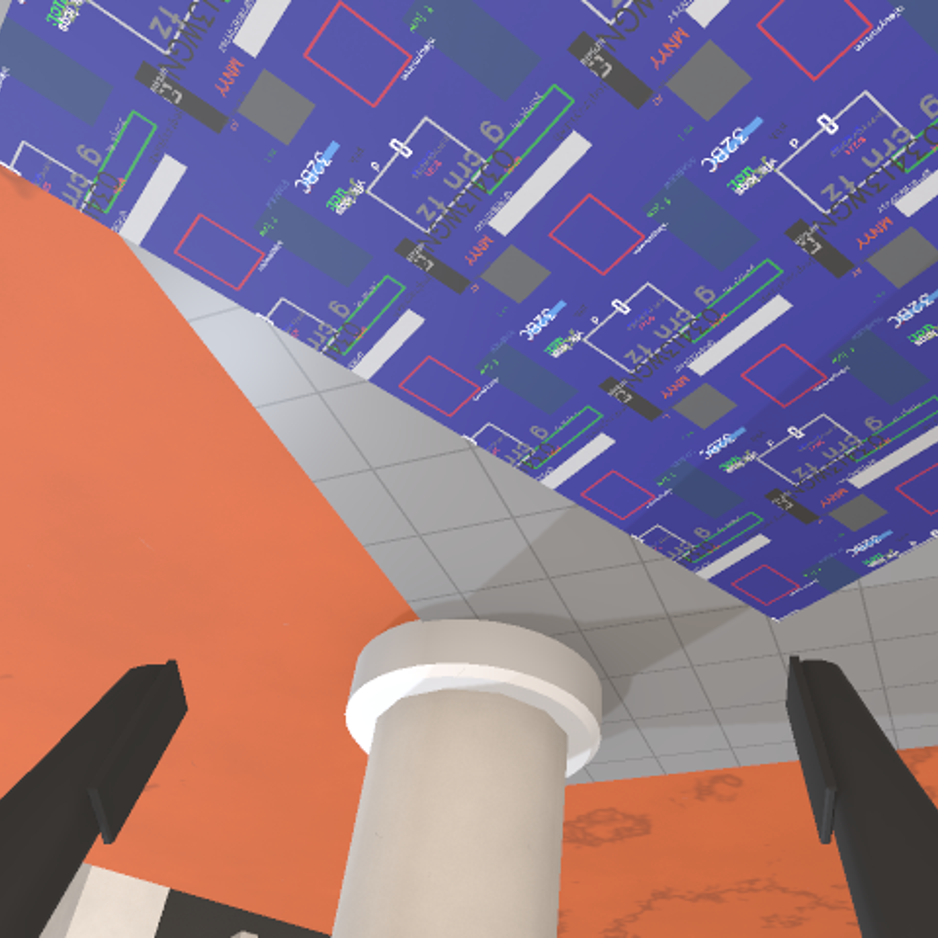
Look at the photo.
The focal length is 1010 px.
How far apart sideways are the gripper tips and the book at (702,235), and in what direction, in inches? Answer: 1.3 inches to the right
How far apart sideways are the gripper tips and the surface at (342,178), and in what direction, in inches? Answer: 1.3 inches to the left
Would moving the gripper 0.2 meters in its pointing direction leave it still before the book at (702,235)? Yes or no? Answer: no
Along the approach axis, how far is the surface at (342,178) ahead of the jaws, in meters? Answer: approximately 0.097 meters
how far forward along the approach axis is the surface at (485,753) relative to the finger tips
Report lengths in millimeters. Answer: approximately 152 millimeters
